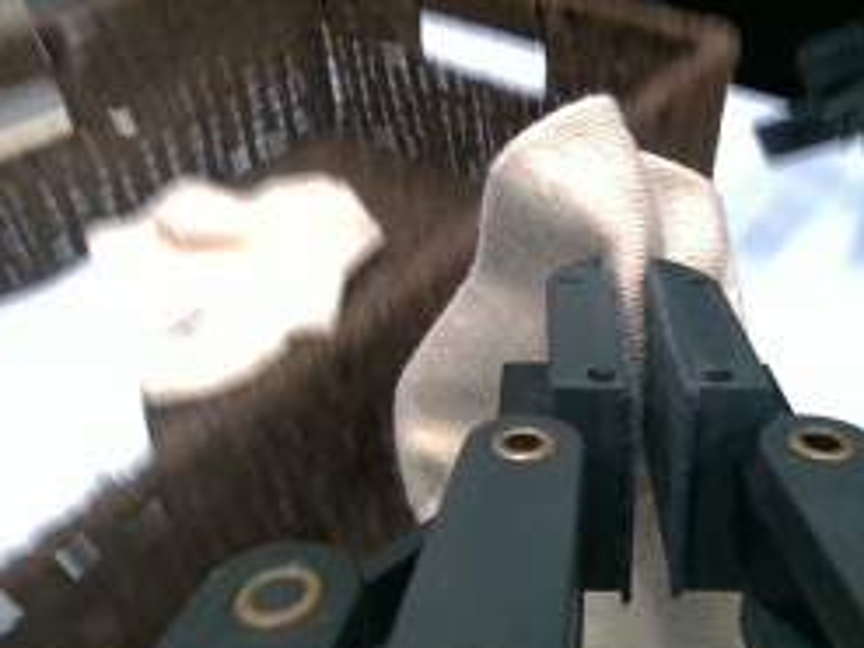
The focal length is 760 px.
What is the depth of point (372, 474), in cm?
20.6
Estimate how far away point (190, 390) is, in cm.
30.2
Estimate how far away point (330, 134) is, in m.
0.466
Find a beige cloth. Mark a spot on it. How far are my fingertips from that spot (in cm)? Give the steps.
Where the fingertips would meet: pixel (611, 330), depth ~ 11.4 cm
Beige cloth: pixel (232, 260), depth ~ 34.3 cm
Forward = object depth - fingertip depth = 34.3 - 11.4 = 22.9 cm
Right of the fingertips ~ -15.2 cm
Down from the fingertips ~ -1.6 cm
Distance = sqrt(forward**2 + right**2 + down**2) = sqrt(22.9**2 + (-15.2)**2 + (-1.6)**2) = 27.5 cm
